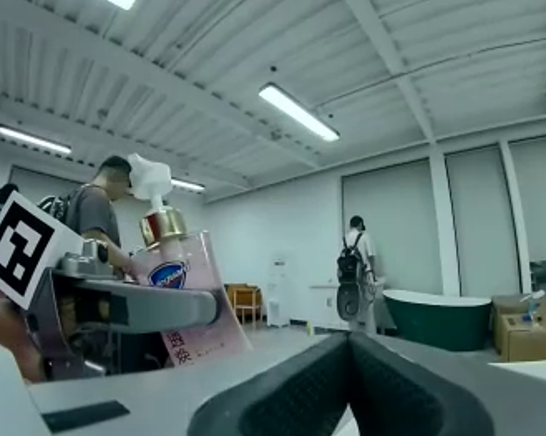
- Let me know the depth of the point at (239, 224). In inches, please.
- about 228 inches
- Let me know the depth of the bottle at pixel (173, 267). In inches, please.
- about 8 inches
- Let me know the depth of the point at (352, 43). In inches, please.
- about 75 inches
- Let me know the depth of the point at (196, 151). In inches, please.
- about 173 inches
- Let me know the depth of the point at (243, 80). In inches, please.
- about 102 inches
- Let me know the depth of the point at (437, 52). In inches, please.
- about 69 inches
